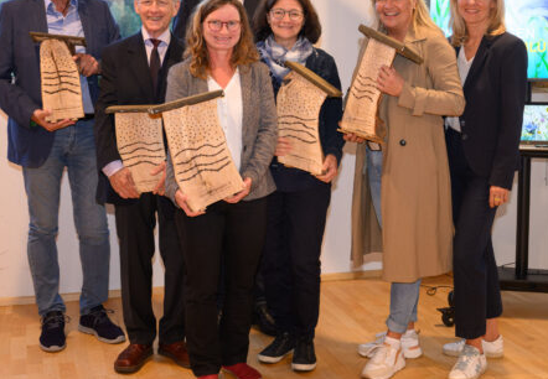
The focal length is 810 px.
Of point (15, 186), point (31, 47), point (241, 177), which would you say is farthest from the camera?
point (15, 186)

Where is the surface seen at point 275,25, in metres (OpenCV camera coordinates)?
(0.01, -0.60, 2.93)

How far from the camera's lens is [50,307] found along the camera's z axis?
3.62 meters

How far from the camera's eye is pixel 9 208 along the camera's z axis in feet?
13.2

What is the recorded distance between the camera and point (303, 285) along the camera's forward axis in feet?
10.0

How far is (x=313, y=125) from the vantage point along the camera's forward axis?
2.90 m

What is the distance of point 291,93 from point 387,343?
3.46 ft

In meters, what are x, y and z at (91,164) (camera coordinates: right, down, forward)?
(-0.79, -0.11, 3.51)

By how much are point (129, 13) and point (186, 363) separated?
204cm

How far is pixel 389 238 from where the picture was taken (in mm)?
2995

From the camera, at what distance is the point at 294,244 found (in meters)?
3.03

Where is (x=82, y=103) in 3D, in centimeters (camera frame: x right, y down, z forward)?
(-78, -35, 330)

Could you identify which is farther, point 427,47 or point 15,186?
point 15,186

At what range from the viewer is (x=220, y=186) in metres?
2.70

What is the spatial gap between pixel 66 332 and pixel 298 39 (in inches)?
67.6

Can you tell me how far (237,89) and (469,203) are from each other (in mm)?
959

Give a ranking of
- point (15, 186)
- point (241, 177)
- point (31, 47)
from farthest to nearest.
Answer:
point (15, 186) > point (31, 47) > point (241, 177)

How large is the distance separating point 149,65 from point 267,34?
0.46m

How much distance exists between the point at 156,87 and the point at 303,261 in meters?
0.86

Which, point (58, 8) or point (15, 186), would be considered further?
point (15, 186)

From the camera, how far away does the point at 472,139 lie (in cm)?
295

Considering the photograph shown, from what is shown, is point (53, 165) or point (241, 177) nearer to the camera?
point (241, 177)

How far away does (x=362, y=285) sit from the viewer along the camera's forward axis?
4447 mm
